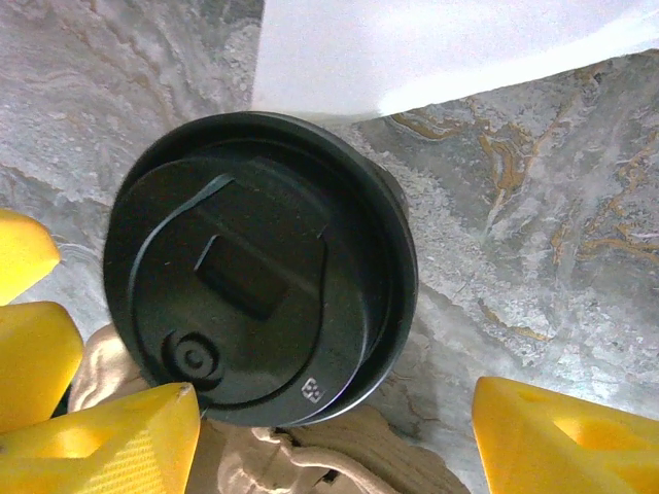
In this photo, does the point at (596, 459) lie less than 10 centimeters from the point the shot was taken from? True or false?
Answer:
true
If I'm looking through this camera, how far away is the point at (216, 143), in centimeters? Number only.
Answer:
10.1
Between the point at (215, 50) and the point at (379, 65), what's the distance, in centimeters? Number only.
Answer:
14.1
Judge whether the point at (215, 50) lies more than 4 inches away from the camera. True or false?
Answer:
true
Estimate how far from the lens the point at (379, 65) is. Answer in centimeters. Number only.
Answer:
11.0
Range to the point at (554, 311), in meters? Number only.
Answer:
0.197
